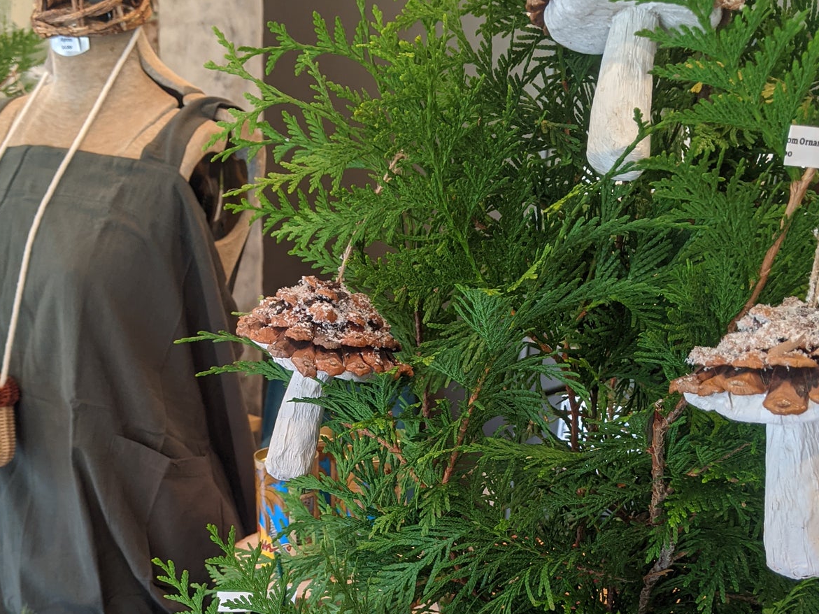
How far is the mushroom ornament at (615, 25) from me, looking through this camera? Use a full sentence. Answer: The distance between the lens and the mushroom ornament at (615, 25) is 90 cm.
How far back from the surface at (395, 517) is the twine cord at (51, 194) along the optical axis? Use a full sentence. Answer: The additional distance from the camera to the twine cord at (51, 194), beyond the surface at (395, 517), is 53 cm.
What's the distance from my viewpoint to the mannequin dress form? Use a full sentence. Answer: Looking through the camera, the mannequin dress form is about 154 cm away.
